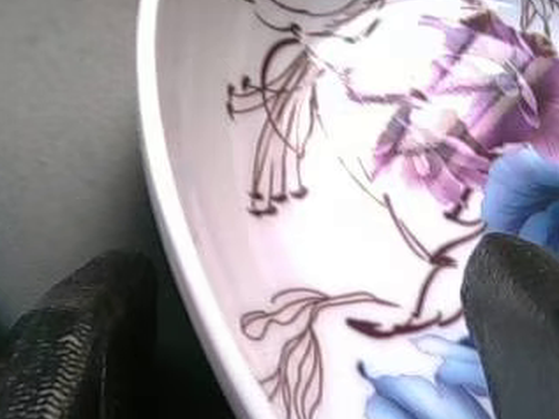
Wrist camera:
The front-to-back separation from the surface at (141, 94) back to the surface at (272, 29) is 57 millimetres.
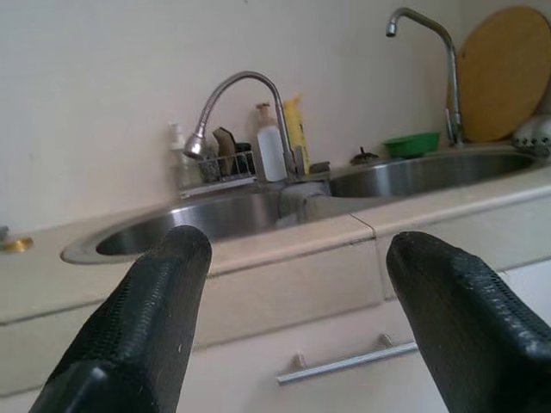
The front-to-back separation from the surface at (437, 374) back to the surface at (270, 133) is 757 millimetres.
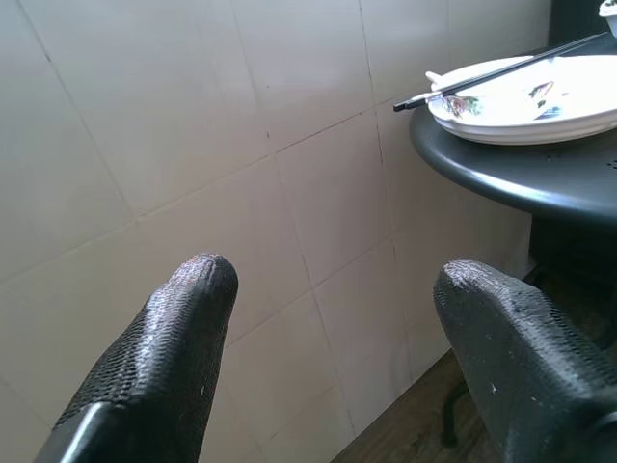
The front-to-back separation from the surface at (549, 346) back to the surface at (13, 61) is 279 millimetres.
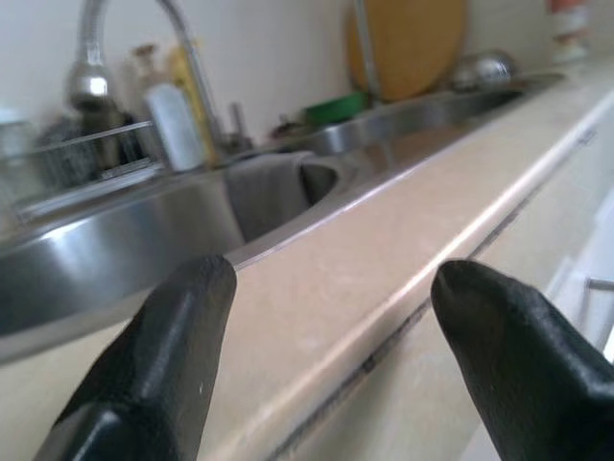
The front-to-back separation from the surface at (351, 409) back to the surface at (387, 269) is 26 millimetres.
